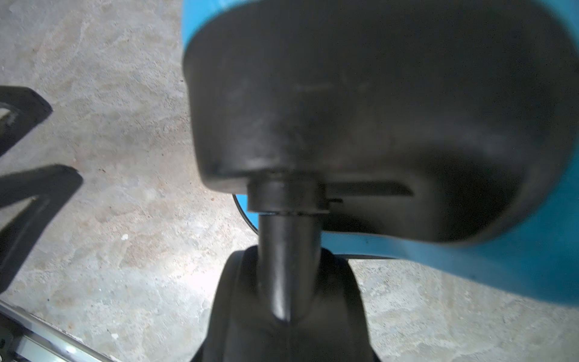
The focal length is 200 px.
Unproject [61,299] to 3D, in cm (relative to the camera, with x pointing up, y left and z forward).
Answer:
(-12.3, 27.6, 25.6)

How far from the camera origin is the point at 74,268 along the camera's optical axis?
0.843ft

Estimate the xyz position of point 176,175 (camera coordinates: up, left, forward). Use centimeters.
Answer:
(2.2, 12.9, 25.6)

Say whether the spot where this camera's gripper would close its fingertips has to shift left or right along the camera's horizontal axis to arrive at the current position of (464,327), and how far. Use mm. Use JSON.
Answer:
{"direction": "right", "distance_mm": 212}

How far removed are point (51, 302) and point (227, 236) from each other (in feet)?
0.790

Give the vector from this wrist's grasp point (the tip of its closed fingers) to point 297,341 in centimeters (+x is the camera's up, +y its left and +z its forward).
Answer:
(1.7, -0.6, -4.5)

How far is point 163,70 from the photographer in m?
0.264

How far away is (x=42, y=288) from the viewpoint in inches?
10.15

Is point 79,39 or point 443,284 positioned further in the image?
point 79,39

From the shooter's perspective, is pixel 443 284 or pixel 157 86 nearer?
pixel 443 284

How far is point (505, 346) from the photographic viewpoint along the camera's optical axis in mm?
225

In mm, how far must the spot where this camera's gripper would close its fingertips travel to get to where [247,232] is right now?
157

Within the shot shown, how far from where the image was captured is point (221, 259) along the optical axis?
0.810 feet

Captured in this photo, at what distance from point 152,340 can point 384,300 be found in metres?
0.282

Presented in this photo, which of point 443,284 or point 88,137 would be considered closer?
point 443,284

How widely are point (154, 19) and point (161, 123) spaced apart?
0.133 m

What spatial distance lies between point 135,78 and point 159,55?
0.043m

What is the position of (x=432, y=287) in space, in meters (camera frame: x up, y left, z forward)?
(-0.099, -0.177, 0.232)

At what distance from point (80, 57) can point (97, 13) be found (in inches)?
2.42

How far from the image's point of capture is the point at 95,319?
0.827 ft

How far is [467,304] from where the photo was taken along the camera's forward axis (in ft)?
0.753

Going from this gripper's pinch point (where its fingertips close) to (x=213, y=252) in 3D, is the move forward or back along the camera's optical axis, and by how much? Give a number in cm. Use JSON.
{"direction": "forward", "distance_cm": 15.4}

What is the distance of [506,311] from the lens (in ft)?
0.746

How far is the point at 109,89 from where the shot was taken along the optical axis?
10.51 inches

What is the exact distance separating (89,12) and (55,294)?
0.352m
